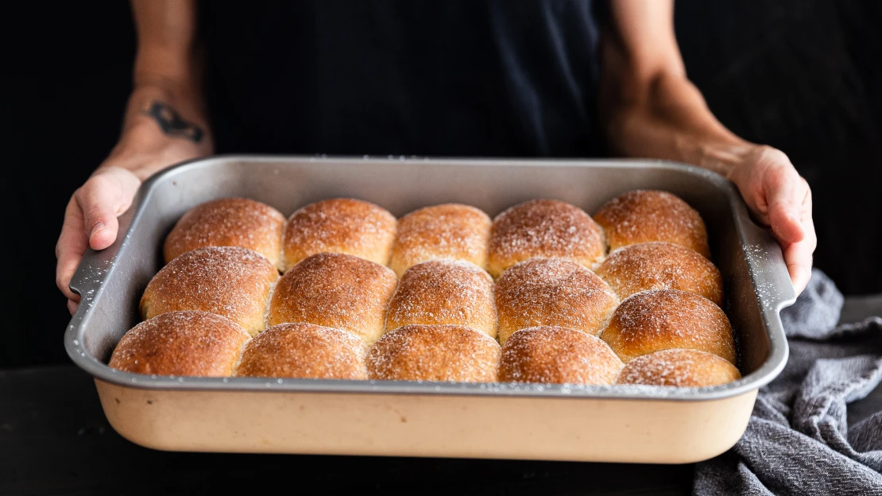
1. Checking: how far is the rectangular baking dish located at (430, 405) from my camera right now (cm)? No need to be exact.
roughly 49 cm
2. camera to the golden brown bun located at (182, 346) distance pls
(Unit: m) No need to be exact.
roughly 0.55 m
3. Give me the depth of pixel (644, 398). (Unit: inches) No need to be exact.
roughly 19 in
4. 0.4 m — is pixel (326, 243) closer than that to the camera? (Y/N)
N
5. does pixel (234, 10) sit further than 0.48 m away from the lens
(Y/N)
Y
